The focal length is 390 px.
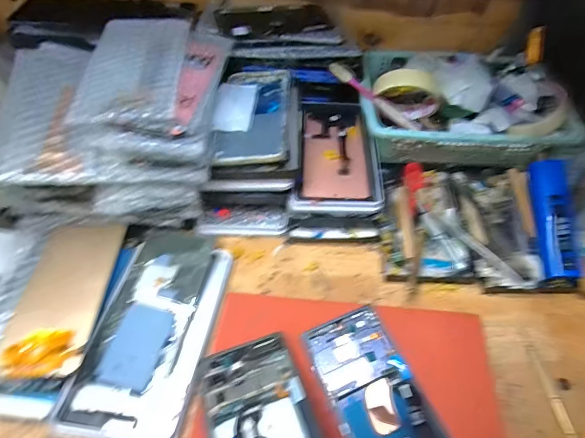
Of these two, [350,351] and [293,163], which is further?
[293,163]

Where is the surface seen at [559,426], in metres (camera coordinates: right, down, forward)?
(0.224, 0.175, 0.308)

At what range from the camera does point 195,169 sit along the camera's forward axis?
382 millimetres

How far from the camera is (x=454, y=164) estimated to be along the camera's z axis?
48.3cm

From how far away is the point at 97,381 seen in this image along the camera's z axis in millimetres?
349

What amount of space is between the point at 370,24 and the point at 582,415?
0.501 meters

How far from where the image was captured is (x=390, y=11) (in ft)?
1.655

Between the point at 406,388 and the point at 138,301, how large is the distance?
259mm

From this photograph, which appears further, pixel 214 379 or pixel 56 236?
pixel 56 236

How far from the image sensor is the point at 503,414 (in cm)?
32.1

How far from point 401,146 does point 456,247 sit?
0.463 ft

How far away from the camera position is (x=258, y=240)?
44.5 cm

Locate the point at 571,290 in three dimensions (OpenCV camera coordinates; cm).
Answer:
(29.0, 7.4, 37.8)

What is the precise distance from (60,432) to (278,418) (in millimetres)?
180

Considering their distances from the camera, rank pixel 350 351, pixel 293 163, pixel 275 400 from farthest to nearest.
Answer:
pixel 293 163 > pixel 350 351 > pixel 275 400

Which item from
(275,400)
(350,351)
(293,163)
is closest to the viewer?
(275,400)

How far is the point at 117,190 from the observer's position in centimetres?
38.4

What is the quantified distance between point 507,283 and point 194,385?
1.049 feet

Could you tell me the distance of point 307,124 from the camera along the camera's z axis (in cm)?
49.4

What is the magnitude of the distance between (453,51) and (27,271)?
58.9 centimetres

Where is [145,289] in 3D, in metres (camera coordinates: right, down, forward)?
(-0.142, 0.069, 0.392)

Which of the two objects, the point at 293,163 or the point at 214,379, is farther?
the point at 293,163

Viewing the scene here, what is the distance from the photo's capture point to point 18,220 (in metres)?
0.438
